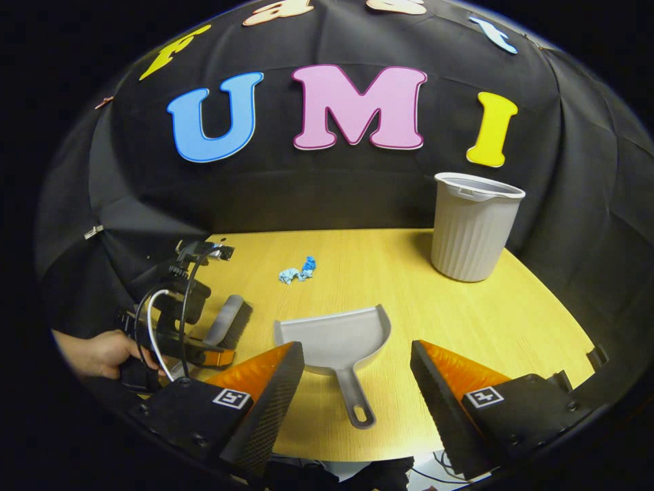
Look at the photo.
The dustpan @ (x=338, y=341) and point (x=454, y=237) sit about 33.7 cm from each other.
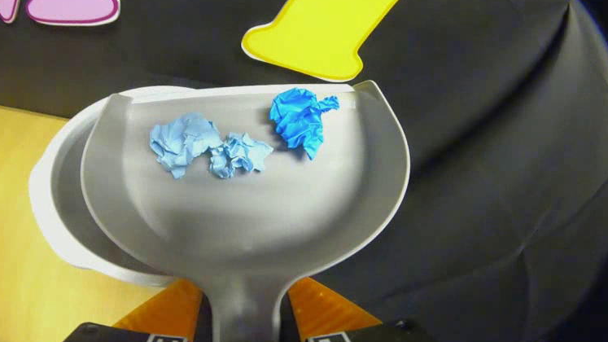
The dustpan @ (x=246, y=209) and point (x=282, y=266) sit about 4.6 cm from each other.
